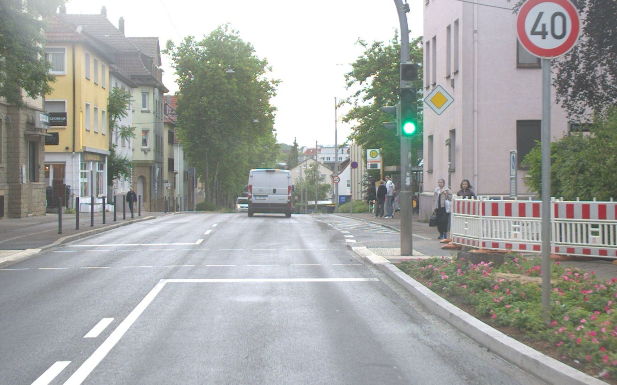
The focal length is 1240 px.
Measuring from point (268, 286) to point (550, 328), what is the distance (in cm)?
620

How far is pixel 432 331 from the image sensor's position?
11554mm

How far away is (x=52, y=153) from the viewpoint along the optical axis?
5401 centimetres

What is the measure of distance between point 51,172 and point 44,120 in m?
2.66

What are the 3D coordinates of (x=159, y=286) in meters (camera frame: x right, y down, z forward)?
(-1.96, 1.22, 16.20)

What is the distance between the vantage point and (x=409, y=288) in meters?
16.0

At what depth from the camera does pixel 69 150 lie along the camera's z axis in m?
65.5

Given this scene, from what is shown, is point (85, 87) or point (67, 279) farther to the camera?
point (85, 87)

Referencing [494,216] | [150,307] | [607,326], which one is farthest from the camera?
[494,216]

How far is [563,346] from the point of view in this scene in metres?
10.0

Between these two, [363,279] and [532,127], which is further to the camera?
[532,127]

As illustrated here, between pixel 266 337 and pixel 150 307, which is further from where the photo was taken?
pixel 150 307

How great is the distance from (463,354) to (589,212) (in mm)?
10997

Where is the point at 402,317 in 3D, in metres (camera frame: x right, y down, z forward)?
(0.99, 1.30, 12.95)

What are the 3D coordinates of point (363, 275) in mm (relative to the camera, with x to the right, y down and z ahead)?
(810, 1216, 18165)

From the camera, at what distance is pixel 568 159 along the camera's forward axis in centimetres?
2407

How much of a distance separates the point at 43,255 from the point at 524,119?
19694mm

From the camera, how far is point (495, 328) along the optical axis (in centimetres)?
1104

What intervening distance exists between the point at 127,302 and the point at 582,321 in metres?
5.60

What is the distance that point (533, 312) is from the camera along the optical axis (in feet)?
39.4

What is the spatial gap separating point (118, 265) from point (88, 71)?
46.5m

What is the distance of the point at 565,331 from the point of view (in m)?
10.2

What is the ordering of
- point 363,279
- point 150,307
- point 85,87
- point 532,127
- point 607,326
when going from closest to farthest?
1. point 607,326
2. point 150,307
3. point 363,279
4. point 532,127
5. point 85,87
